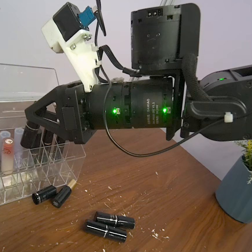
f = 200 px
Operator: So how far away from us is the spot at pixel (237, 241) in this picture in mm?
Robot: 465 mm
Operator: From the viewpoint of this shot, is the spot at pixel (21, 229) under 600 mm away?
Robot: yes
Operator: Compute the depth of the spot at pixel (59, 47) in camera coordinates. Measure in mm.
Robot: 242 mm
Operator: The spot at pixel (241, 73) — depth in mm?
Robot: 233 mm
